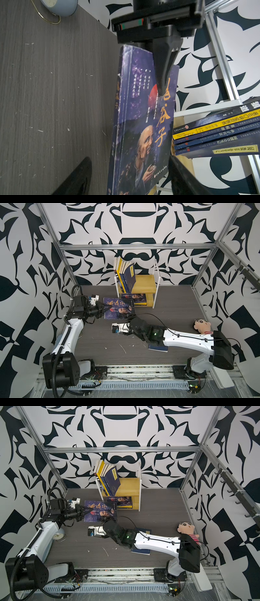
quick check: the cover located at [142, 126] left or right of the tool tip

Right

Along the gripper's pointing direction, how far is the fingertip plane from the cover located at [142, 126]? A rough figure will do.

2 inches

